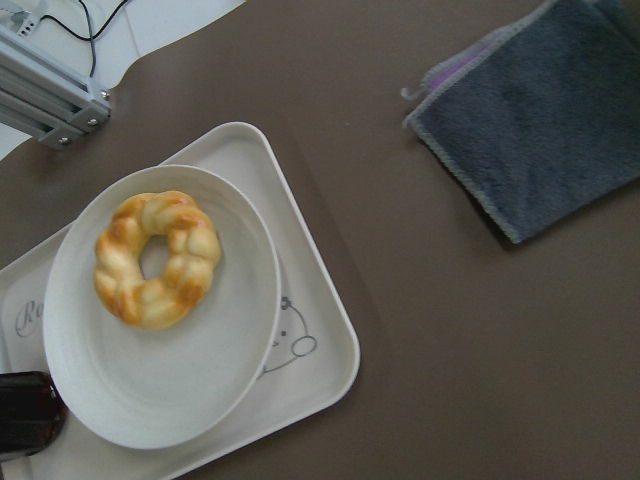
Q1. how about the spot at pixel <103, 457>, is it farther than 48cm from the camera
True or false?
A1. False

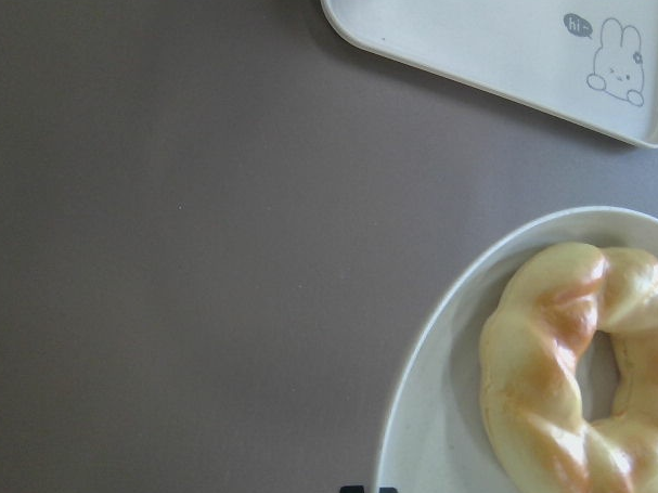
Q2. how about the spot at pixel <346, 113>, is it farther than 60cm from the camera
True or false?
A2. False

